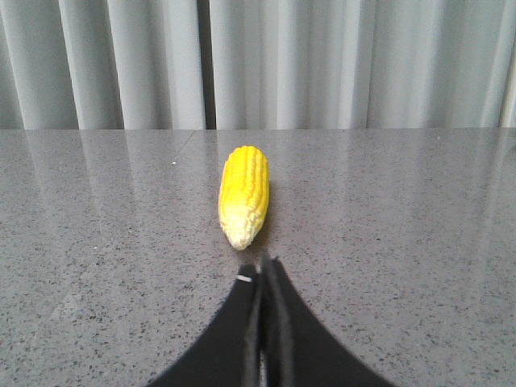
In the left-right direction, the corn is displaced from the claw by 15 mm left.
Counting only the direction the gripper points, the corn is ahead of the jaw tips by 235 mm.
